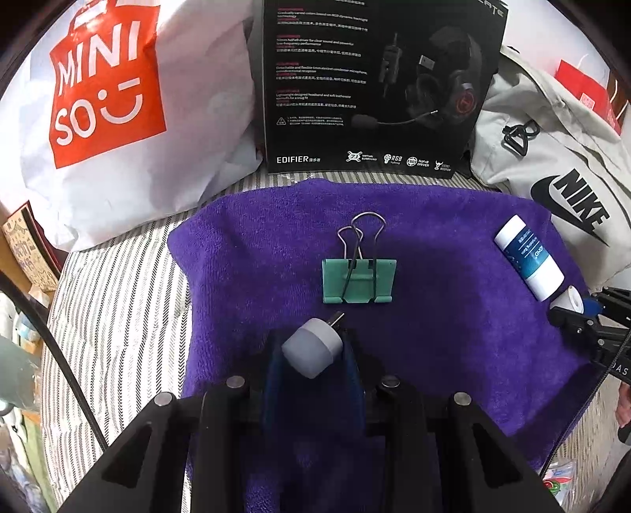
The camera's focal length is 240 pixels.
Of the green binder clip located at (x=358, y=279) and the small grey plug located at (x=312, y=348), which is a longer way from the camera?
The green binder clip
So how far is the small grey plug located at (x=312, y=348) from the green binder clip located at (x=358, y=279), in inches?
1.9in
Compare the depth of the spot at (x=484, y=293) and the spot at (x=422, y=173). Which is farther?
The spot at (x=422, y=173)
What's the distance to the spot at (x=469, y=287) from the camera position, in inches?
5.9in
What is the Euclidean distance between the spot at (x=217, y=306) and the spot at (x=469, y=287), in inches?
6.5in
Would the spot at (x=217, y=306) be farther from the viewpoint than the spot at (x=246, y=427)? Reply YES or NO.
YES
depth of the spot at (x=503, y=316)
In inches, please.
5.5in
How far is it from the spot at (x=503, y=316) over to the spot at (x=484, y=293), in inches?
1.0in
